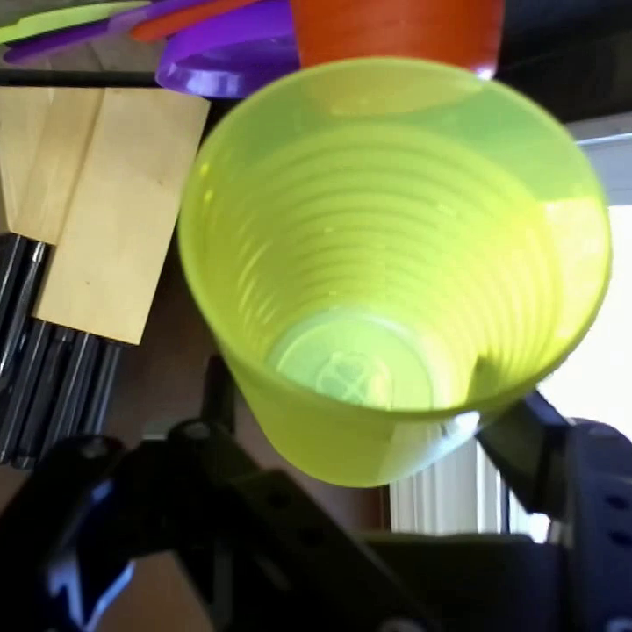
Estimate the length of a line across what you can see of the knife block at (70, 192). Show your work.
Actual size ≈ 19.4 cm
Endpoints: (37, 318), (99, 89)
Apparent size = sqrt((99 - 37)^2 + (318 - 89)^2) = 237 px
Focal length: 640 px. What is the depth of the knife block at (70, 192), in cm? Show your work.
Depth = focal length * actual size / apparent size = 640 * 19.4 / 237 = 52.4 cm
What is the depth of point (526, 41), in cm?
52.0
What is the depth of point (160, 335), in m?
0.707
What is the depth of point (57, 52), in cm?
40.4
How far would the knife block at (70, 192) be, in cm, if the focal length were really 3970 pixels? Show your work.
Depth = focal length * actual size / apparent size = 3970 * 19.4 / 237 = 325.0 cm
